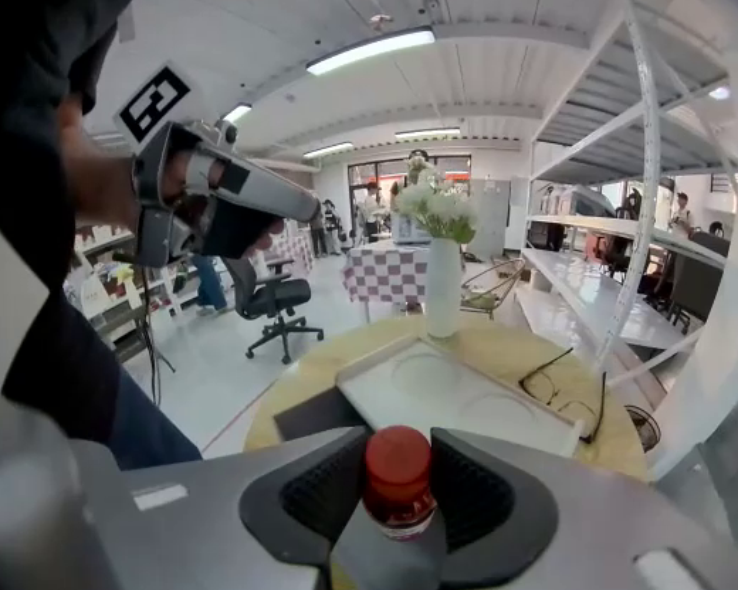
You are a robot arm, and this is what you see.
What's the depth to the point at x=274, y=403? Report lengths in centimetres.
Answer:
It's roughly 30.6 cm from the lens.
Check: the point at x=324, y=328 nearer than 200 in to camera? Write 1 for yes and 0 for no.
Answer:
1
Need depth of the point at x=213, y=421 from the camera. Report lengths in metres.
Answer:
It's about 1.103 m away.
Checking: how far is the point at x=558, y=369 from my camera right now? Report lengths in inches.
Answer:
It's about 11.1 in away.
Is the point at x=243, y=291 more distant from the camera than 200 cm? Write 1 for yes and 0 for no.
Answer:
0
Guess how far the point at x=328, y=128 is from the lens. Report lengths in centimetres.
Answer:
About 382.0 cm.
